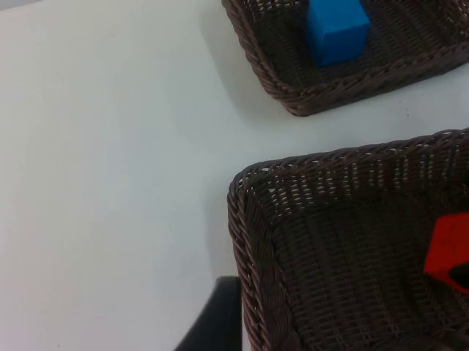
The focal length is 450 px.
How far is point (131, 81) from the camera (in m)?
0.520
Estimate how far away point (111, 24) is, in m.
0.562
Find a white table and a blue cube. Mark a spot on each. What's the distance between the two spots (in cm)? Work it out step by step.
White table: pixel (111, 161), depth ~ 47.1 cm
Blue cube: pixel (337, 30), depth ~ 45.4 cm
Offset across the image ~ 26.7 cm
Depth offset = 47.1 - 45.4 = 1.7 cm
Distance = sqrt(offset across the image**2 + depth offset**2) = sqrt(26.7**2 + 1.7**2) = 26.8 cm
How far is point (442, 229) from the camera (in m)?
0.362
